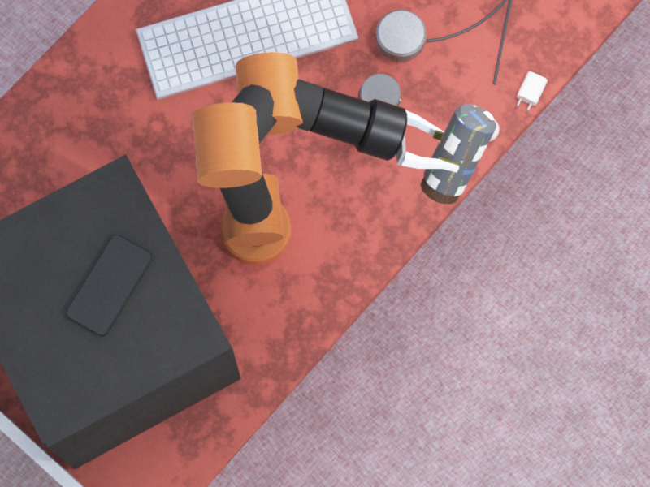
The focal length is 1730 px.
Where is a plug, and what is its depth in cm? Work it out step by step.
Position in the image: (531, 89)
Edges: (525, 101), (538, 74)
Apparent size = sqrt((538 - 525)**2 + (101 - 74)**2) = 30 px
True size ~ 5.2 cm
Depth = focal length * true size / apparent size = 1730 * 5.2 / 30 = 299.9 cm
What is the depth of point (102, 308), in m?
2.554
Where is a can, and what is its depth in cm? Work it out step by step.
Position in the image: (400, 35)
Edges: (400, 9), (400, 61)
Apparent size = 61 - 9 = 52 px
True size ~ 9.0 cm
Depth = focal length * true size / apparent size = 1730 * 9.0 / 52 = 299.4 cm
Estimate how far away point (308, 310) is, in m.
2.856
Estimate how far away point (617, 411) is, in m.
3.617
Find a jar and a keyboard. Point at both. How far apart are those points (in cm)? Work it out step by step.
Jar: at (460, 149), depth ~ 250.9 cm
Keyboard: at (238, 35), depth ~ 295.4 cm
Offset across the image ~ 40.7 cm
Depth offset = 295.4 - 250.9 = 44.5 cm
Total distance = sqrt(offset across the image**2 + depth offset**2) = sqrt(40.7**2 + 44.5**2) = 60.3 cm
